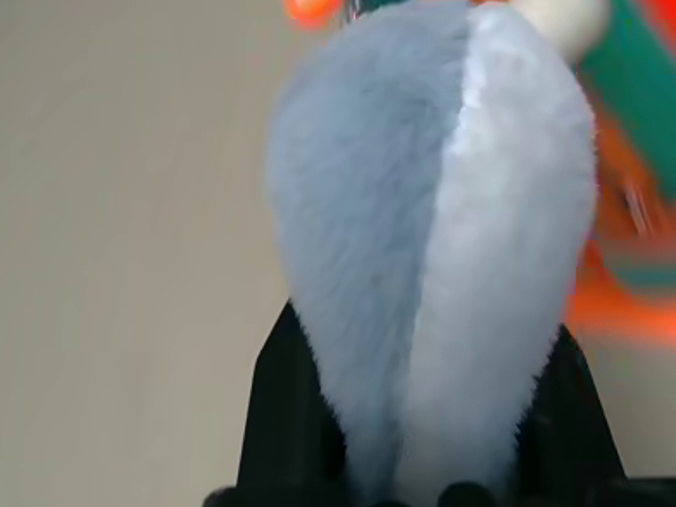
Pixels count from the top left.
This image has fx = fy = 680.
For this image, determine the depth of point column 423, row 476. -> That's 8.5 centimeters.
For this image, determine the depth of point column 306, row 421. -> That's 8.4 centimeters.
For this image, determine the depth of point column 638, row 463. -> That's 27.3 centimeters.
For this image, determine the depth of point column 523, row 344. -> That's 8.4 centimeters.
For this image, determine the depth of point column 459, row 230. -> That's 8.0 centimeters.
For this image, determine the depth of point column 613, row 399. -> That's 28.6 centimeters.
